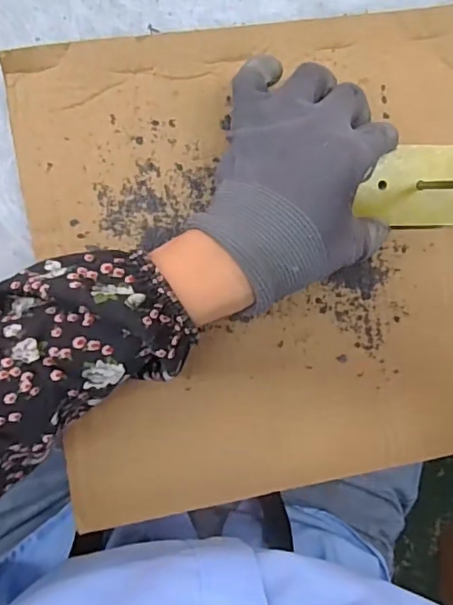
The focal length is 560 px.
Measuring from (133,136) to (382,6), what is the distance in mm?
183

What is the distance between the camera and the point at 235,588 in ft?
0.859

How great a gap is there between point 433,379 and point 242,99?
22.1 cm

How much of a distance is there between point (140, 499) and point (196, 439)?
0.047m

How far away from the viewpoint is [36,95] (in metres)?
0.327

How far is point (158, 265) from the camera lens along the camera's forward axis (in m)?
0.269

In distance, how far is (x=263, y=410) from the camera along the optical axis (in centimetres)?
36.6

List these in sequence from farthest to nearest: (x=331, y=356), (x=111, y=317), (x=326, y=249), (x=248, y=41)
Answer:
(x=331, y=356) → (x=248, y=41) → (x=326, y=249) → (x=111, y=317)

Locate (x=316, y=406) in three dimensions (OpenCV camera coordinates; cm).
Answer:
(5.9, 6.6, 36.9)

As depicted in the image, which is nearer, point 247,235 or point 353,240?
point 247,235

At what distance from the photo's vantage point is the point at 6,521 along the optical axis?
0.473 m

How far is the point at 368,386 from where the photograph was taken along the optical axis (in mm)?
371

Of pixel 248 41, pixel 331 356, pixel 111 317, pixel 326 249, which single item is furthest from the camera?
pixel 331 356

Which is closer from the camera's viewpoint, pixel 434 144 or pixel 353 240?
pixel 353 240

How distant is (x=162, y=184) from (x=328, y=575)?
0.753ft

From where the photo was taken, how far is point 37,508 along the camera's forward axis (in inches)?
18.64

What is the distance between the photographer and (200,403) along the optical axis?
0.359m

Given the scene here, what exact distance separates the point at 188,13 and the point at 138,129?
0.079m

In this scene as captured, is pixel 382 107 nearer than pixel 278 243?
No

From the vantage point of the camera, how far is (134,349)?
26.6cm

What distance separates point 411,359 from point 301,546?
0.159 metres

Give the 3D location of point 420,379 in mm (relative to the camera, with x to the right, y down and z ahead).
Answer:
(129, 50, 373)

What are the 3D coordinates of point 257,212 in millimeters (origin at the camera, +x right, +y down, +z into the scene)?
(15, -44, 268)
